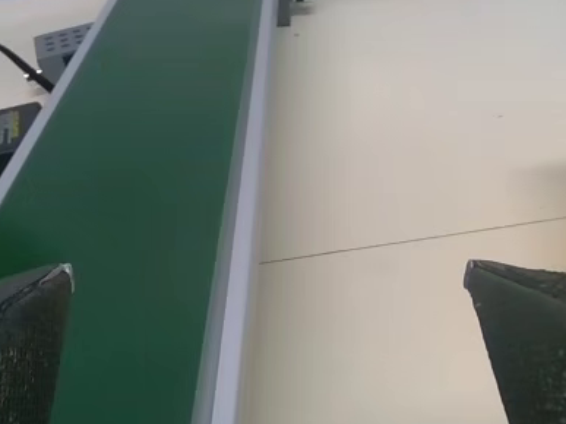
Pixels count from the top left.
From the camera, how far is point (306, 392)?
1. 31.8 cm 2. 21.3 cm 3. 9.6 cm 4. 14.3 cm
2. 21.3 cm
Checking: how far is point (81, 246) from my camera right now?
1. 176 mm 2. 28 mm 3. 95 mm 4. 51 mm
1. 176 mm
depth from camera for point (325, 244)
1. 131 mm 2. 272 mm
2. 272 mm
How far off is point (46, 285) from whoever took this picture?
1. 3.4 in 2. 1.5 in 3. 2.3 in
1. 3.4 in
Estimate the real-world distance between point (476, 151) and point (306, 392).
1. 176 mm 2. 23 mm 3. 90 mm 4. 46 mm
1. 176 mm
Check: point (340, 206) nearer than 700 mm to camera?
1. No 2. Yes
2. Yes
